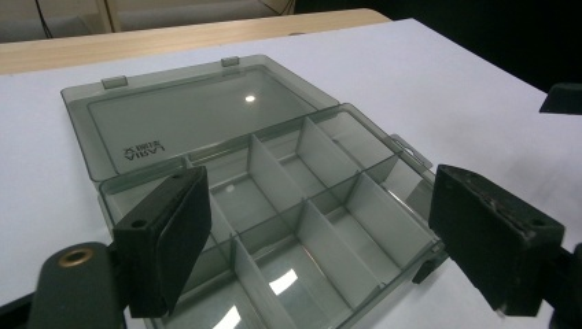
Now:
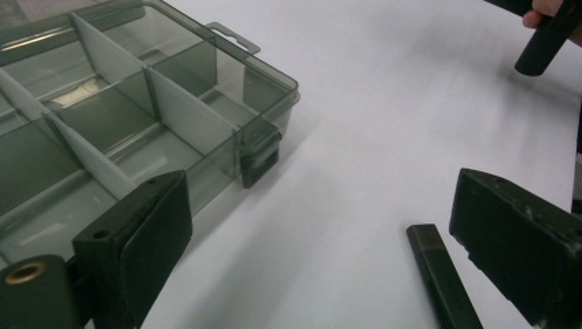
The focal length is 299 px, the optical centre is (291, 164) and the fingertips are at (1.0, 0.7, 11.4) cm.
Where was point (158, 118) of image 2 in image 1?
[343, 204]
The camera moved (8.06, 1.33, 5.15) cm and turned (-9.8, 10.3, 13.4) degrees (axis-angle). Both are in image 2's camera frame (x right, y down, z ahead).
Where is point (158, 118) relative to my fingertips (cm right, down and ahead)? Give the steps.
Match in image 1: (343, 204)
Lens distortion: small
Corrected for the turn = (343, 204) rotated by (9.8, -10.3, -13.4) degrees = (291, 146)
Shift in x = 291 − 158 = 133 px
Pixels from centre = 291 − 291 = 0 px
Depth = (focal length × move right − pixels from centre × move ahead) ÷ shift = (299 × 8.06 − 0 × 5.15) ÷ 133 = (2409.94 − 0) ÷ 133 = 2409.94 ÷ 133 = 18.1 cm
Right of the camera = (x − centre x) × depth ÷ focal length = (158 − 291) × 18.1 ÷ 299 = -8.1 cm
Down from the camera = (y − centre y) × depth ÷ focal length = (118 − 164) × 18.1 ÷ 299 = -2.8 cm
From the fingertips = (right, down, depth) − fingertips = (-8.1, -2.8, 18.1) − (1.0, 0.7, 11.4) = (-9.1, -3.5, 6.7) cm
Is that point where the fingertips would close? no
